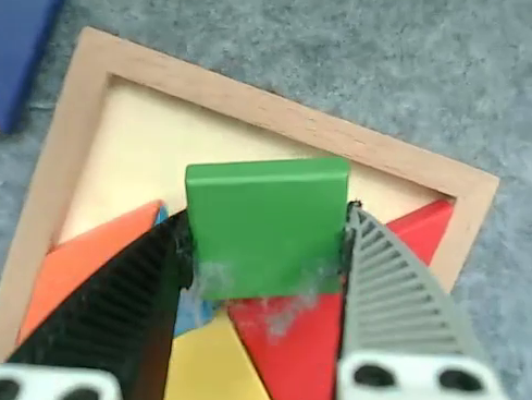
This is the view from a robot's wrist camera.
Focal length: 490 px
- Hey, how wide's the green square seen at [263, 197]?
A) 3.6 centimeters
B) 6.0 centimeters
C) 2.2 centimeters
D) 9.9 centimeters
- A) 3.6 centimeters
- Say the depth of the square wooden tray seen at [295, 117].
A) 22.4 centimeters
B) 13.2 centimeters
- B) 13.2 centimeters
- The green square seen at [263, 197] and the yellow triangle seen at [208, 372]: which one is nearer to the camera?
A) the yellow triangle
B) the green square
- B) the green square
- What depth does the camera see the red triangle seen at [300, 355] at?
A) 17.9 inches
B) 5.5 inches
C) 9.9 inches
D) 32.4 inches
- B) 5.5 inches
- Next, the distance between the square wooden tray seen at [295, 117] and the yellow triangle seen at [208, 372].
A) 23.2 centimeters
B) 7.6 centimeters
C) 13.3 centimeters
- B) 7.6 centimeters
